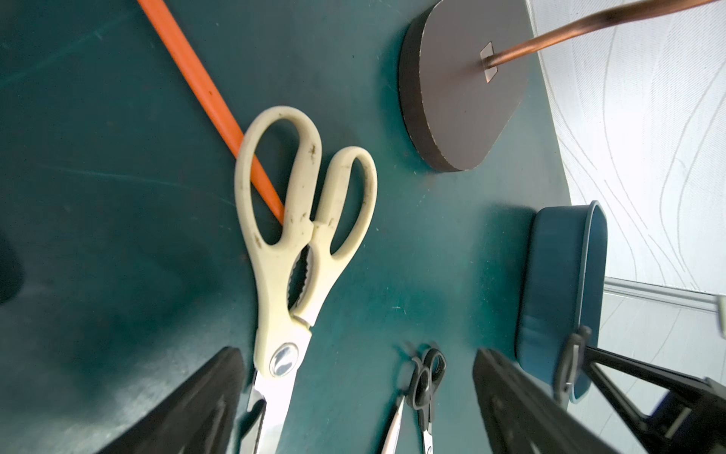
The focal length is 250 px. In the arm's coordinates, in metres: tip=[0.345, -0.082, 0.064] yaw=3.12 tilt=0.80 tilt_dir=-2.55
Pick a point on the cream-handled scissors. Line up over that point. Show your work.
Cream-handled scissors: at (283, 327)
Going straight down, the gripper lands at: (304, 324)
Offset right in the picture ≈ -0.011 m
Offset up in the picture ≈ 0.003 m
Picture right, in the arm's axes = (cos(yaw), sin(yaw)) = (cos(3.12), sin(3.12)) = (-1.000, 0.022)
Picture up, in the arm's axes = (-sin(yaw), cos(yaw)) = (-0.022, -1.000)
Move = offset right × picture right + offset up × picture up = -0.011 × (-1.000, 0.022) + 0.003 × (-0.022, -1.000) = (0.011, -0.003) m
Goal = tip + move = (0.345, -0.082) + (0.011, -0.003) = (0.356, -0.085) m
Distance to move = √(0.011² + (-0.003)²) = 0.011 m
Already lined up (within 0.02 m)? 0.011 < 0.02, so yes
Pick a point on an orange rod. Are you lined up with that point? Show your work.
Orange rod: at (210, 95)
Going straight down, the gripper lands at: (304, 324)
Offset right in the picture ≈ -0.038 m
Offset up in the picture ≈ 0.097 m
Picture right, in the arm's axes = (cos(yaw), sin(yaw)) = (cos(3.12), sin(3.12)) = (-1.000, 0.022)
Picture up, in the arm's axes = (-sin(yaw), cos(yaw)) = (-0.022, -1.000)
Move = offset right × picture right + offset up × picture up = -0.038 × (-1.000, 0.022) + 0.097 × (-0.022, -1.000) = (0.036, -0.098) m
Goal = tip + move = (0.345, -0.082) + (0.036, -0.098) = (0.381, -0.180) m
Distance to move = √(0.036² + (-0.098)²) = 0.104 m
Lined up (within 0.02 m)? 0.104 ≥ 0.02, so no
